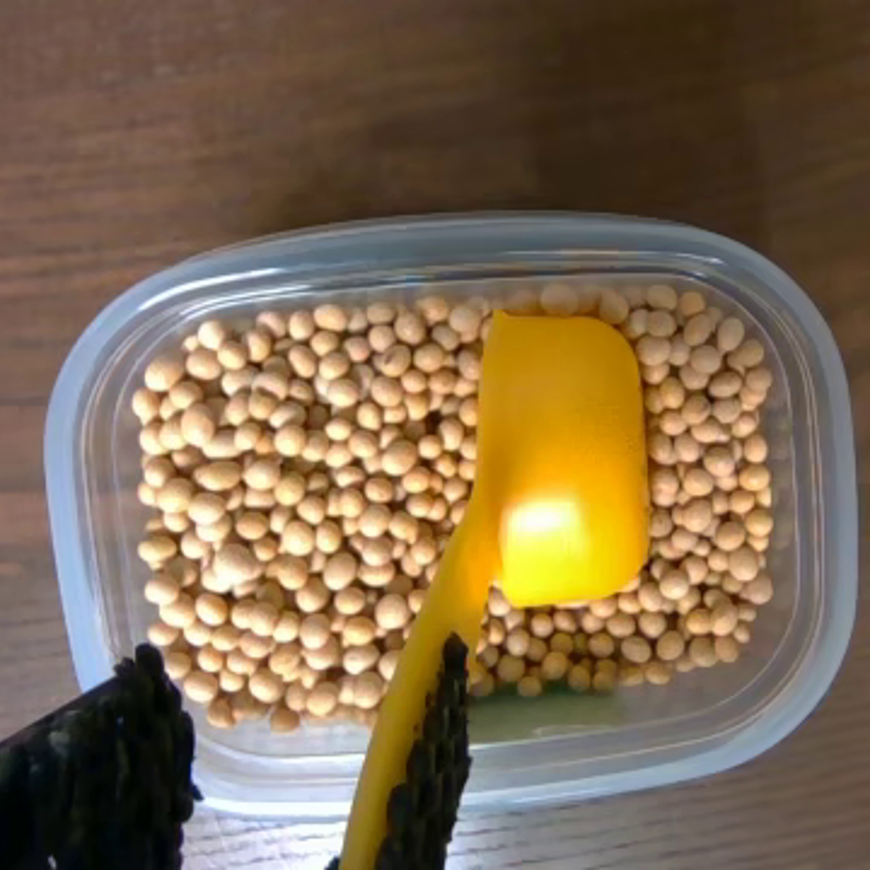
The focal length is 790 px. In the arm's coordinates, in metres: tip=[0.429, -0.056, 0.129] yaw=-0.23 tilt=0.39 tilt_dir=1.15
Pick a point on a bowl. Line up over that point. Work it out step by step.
Bowl: at (569, 747)
Where the gripper would land: (531, 592)
Offset right in the picture ≈ 0.008 m
Offset up in the picture ≈ -0.036 m
Picture right, in the arm's axes = (cos(yaw), sin(yaw)) = (cos(-0.23), sin(-0.23)) = (0.974, -0.228)
Picture up, in the arm's axes = (-sin(yaw), cos(yaw)) = (0.228, 0.974)
Move = offset right × picture right + offset up × picture up = 0.008 × (0.974, -0.228) + (-0.036) × (0.228, 0.974) = (0.000, -0.037) m
New position = tip + move = (0.429, -0.056) + (0.000, -0.037) = (0.429, -0.093) m
Distance to move = √(0.000² + (-0.037)²) = 0.037 m
Lined up before moving (within 0.02 m)? 0.037 ≥ 0.02, so no
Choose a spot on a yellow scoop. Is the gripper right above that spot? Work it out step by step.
Yellow scoop: at (552, 530)
Where the gripper would land: (531, 592)
Offset right in the picture ≈ 0.003 m
Offset up in the picture ≈ 0.013 m
Picture right, in the arm's axes = (cos(yaw), sin(yaw)) = (cos(-0.23), sin(-0.23)) = (0.974, -0.228)
Picture up, in the arm's axes = (-sin(yaw), cos(yaw)) = (0.228, 0.974)
Move = offset right × picture right + offset up × picture up = 0.003 × (0.974, -0.228) + 0.013 × (0.228, 0.974) = (0.006, 0.012) m
New position = tip + move = (0.429, -0.056) + (0.006, 0.012) = (0.435, -0.044) m
Distance to move = √(0.006² + 0.012²) = 0.013 m
Lined up (within 0.02 m)? 0.013 < 0.02, so yes
